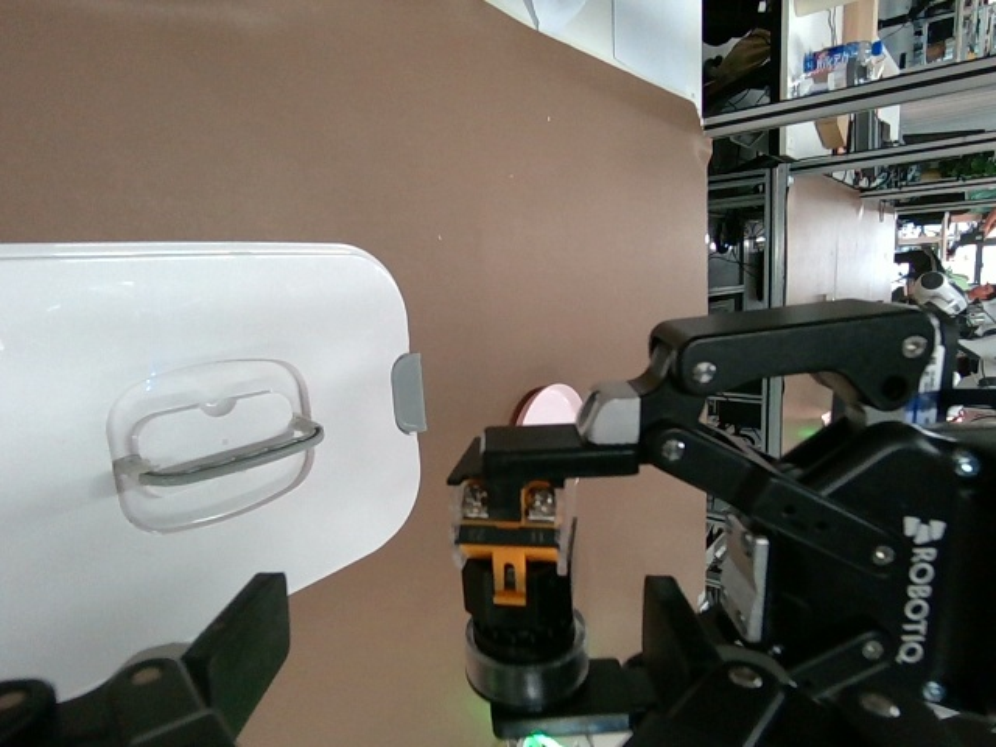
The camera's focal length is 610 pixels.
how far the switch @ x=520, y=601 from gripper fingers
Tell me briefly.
Right now, the switch @ x=520, y=601 is 0.015 m from the gripper tips.
